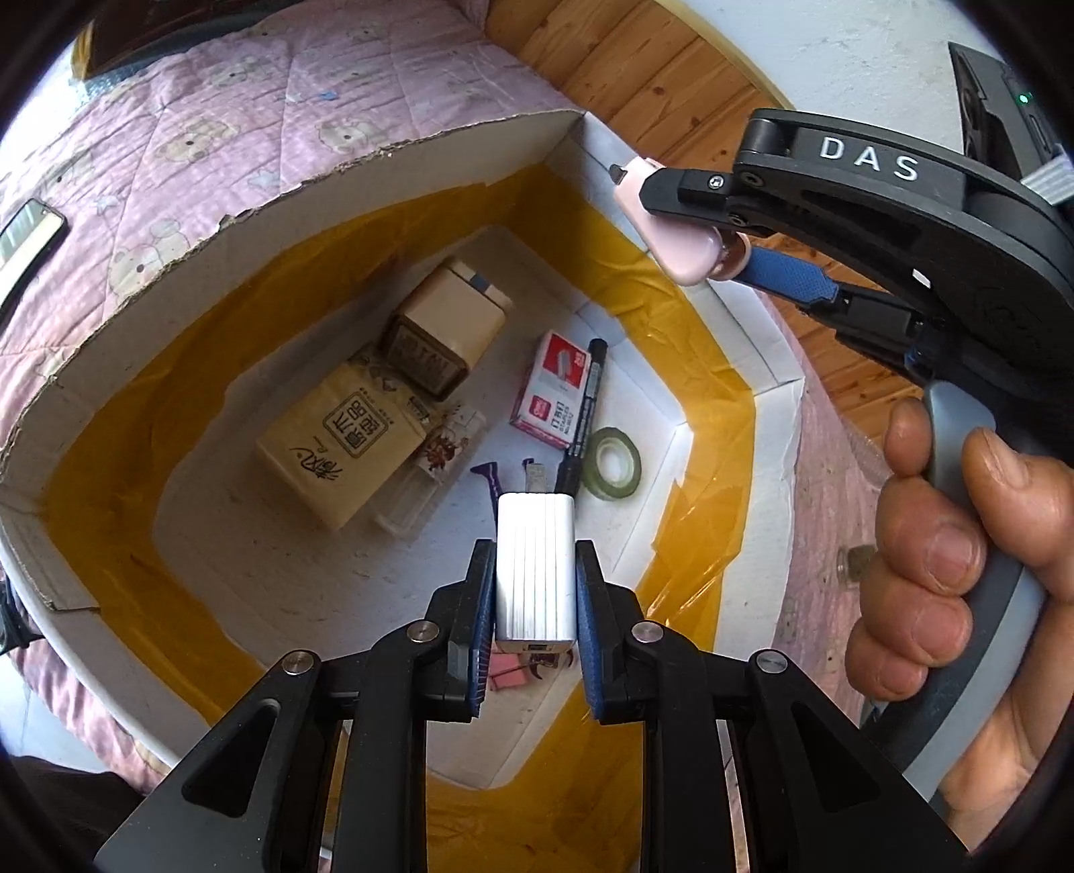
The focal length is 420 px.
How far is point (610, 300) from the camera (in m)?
0.270
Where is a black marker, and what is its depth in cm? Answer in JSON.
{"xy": [568, 477], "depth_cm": 24.1}
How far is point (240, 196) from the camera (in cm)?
17.9
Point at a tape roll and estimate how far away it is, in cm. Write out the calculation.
Position in the image: (613, 462)
Opposite edges: (611, 428), (611, 499)
Size in the image = 499 − 428 = 71 px
Actual size ≈ 4.8 cm
Depth = focal length × actual size ÷ size in the image = 420 × 4.8 ÷ 71 = 28.4 cm
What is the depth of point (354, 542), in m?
0.178
